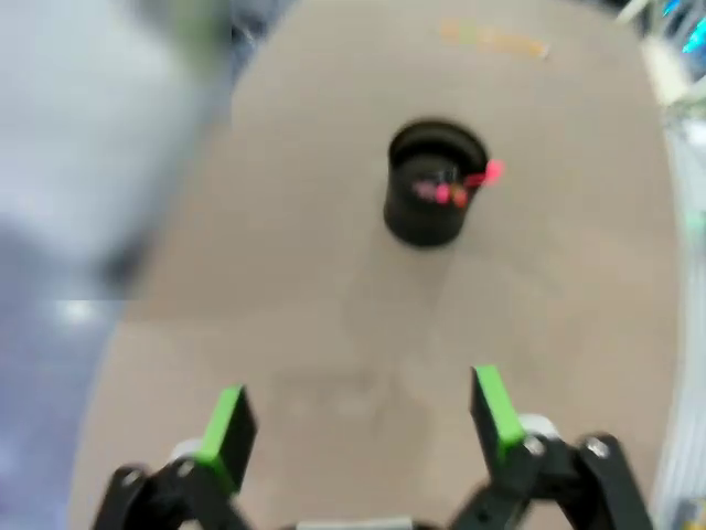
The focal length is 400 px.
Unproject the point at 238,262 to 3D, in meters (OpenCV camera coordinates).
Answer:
(-0.116, -0.012, 0.391)

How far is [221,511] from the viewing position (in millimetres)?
78

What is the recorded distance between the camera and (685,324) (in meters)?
0.345

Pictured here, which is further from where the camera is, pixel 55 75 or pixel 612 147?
pixel 612 147

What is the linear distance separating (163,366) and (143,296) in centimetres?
7.9

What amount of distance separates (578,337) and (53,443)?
6.064 feet

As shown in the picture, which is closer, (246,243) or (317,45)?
(246,243)

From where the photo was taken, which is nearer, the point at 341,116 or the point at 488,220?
the point at 488,220

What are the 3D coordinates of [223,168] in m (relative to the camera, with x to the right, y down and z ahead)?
(-0.149, -0.121, 0.431)

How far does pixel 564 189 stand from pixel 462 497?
34.1 cm

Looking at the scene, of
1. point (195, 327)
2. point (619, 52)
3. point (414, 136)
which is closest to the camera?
point (414, 136)

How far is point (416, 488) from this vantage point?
0.315 metres

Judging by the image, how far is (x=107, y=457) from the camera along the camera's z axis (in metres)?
0.327

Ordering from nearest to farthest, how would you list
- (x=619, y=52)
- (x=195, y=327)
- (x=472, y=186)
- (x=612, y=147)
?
(x=472, y=186), (x=195, y=327), (x=612, y=147), (x=619, y=52)

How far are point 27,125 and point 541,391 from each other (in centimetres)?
60.5

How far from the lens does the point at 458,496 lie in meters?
0.310

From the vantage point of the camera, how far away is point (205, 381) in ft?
1.154

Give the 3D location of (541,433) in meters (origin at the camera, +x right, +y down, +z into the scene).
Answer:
(0.052, 0.044, 0.097)

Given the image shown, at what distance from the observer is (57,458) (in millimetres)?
1213

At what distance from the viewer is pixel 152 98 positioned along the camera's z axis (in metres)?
0.459

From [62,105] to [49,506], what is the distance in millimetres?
1742

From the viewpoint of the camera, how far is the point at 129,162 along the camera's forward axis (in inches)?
18.34

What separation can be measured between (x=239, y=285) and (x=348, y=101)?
0.842 ft
